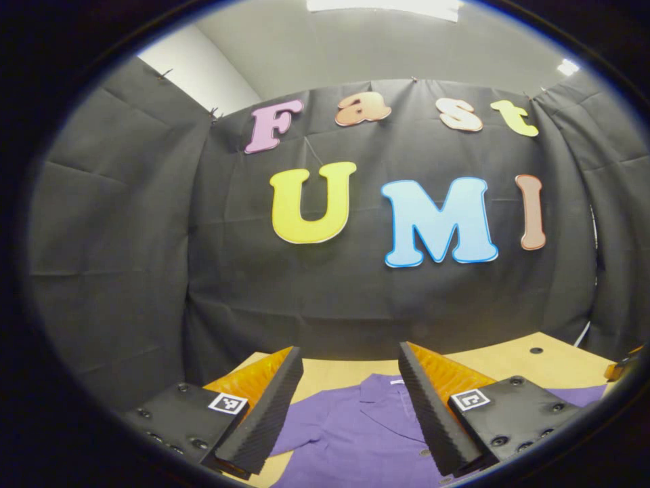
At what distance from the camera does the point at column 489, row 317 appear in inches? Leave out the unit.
22.5
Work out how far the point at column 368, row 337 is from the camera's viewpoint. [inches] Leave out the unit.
26.8
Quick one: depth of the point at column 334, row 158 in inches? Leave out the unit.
34.3
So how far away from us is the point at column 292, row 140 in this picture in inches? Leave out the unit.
38.5
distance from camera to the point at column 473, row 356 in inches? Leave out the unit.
20.1
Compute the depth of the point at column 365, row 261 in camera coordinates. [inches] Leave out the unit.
28.7
